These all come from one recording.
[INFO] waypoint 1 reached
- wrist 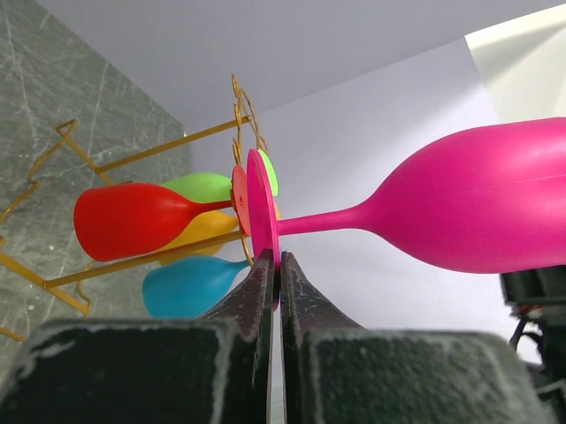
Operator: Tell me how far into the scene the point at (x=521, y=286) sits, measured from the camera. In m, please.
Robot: 0.35
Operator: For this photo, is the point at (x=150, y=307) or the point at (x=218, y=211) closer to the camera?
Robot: point at (x=150, y=307)
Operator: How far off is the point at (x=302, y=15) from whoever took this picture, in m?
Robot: 0.79
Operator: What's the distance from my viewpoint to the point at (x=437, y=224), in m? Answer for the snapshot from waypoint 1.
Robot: 0.16
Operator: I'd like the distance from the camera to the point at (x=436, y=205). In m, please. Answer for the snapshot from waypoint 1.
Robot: 0.16
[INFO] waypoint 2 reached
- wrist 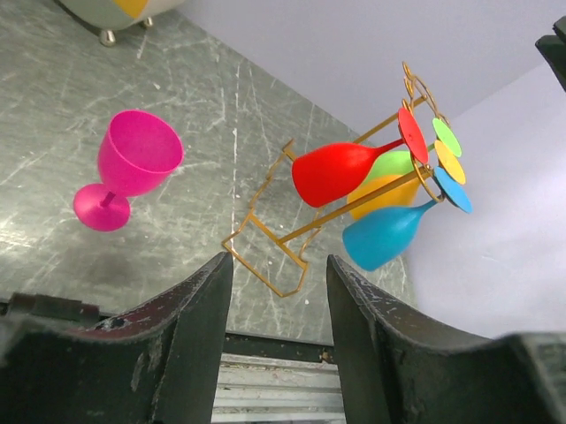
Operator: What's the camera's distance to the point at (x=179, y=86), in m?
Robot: 0.70
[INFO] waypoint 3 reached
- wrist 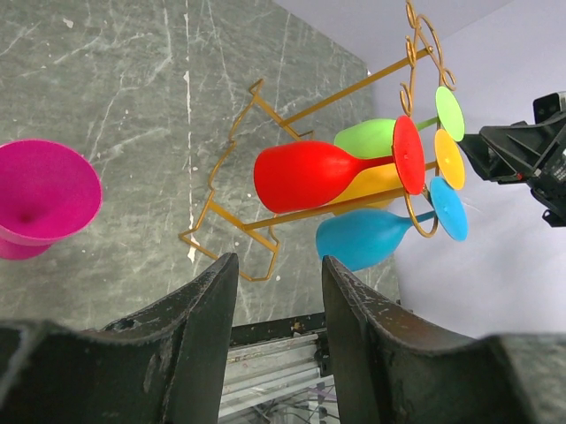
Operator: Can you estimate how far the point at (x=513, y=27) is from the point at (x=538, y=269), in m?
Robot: 0.57
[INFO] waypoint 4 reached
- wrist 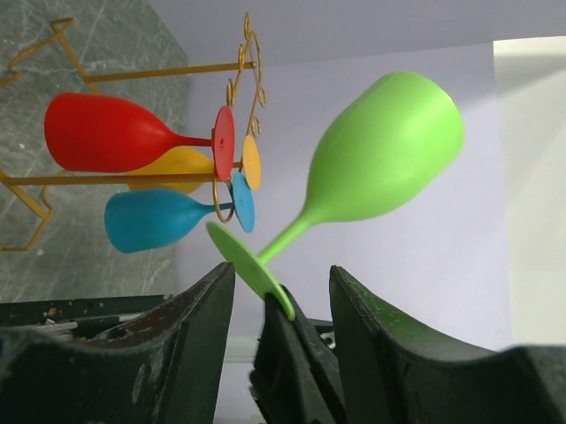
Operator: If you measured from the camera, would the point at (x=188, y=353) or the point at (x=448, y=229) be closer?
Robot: point at (x=188, y=353)
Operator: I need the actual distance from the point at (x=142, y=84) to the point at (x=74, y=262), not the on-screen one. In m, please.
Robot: 0.45
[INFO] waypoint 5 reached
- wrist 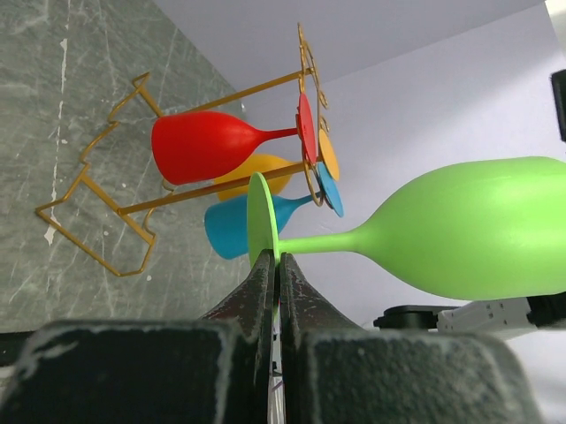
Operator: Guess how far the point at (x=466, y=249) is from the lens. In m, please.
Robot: 0.16
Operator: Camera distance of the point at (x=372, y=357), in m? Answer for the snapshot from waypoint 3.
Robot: 0.07
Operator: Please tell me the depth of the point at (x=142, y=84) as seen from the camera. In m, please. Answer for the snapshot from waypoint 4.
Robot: 0.81
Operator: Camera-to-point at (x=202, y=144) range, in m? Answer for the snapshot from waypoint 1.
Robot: 1.14
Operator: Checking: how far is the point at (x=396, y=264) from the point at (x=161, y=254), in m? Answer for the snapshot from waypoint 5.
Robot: 0.52
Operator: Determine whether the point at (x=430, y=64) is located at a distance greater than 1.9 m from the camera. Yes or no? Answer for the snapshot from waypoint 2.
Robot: No
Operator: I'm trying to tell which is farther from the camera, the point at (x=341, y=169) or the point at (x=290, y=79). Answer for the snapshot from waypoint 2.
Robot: point at (x=290, y=79)
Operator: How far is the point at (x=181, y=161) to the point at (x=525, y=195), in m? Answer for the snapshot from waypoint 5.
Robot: 0.31
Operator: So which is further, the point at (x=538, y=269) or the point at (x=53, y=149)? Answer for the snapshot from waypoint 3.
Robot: point at (x=538, y=269)
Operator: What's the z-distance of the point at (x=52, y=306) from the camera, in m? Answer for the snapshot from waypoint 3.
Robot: 0.39
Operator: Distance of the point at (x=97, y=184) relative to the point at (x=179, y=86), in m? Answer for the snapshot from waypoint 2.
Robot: 0.30
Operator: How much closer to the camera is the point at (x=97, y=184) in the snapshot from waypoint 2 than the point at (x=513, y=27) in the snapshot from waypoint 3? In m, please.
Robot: 0.32
